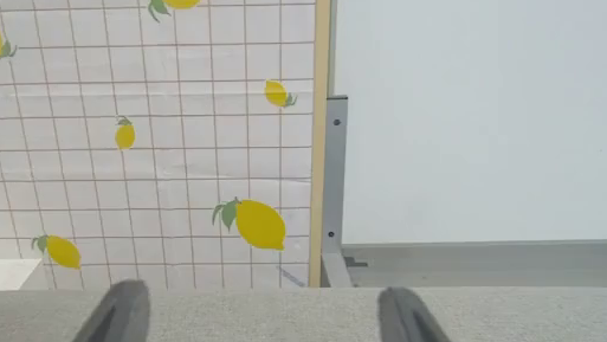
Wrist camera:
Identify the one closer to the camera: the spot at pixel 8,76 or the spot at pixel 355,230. the spot at pixel 8,76
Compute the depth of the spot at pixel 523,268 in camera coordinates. approx. 1.024 m
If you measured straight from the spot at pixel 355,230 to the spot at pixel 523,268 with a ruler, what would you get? approx. 0.291 m
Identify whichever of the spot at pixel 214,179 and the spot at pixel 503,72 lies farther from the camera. the spot at pixel 503,72
